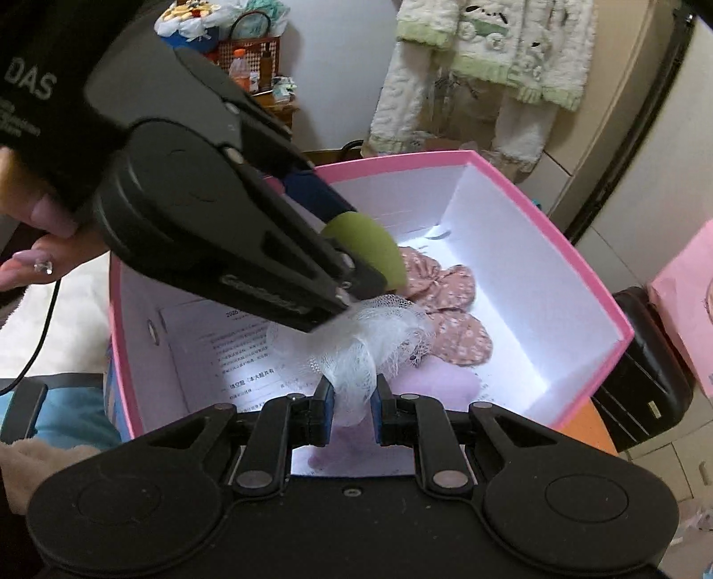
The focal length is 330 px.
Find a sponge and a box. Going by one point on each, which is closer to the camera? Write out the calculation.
Sponge: pixel (357, 232), depth ≈ 17.7 cm
Box: pixel (558, 330), depth ≈ 23.6 cm
Comparison: 17.7 < 23.6
Closer to the camera: sponge
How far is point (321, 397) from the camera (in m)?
0.110
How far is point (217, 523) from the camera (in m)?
0.042
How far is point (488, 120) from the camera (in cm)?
100.2
